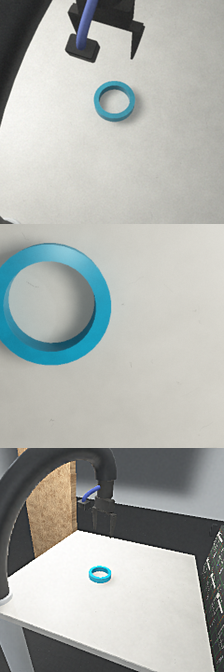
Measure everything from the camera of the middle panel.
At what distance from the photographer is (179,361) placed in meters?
0.339

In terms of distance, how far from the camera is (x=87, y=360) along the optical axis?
0.329 meters

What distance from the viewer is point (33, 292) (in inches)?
11.98

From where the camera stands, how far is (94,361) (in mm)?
330

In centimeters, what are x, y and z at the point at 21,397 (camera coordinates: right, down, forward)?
(-8.8, 6.0, 33.4)

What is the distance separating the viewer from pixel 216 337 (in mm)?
335

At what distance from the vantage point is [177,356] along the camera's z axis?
1.105 ft

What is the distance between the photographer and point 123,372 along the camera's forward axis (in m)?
0.336

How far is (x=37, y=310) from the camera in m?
0.309

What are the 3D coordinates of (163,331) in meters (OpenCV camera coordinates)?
(0.047, -0.004, 0.328)

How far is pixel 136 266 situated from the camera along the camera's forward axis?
12.09 inches
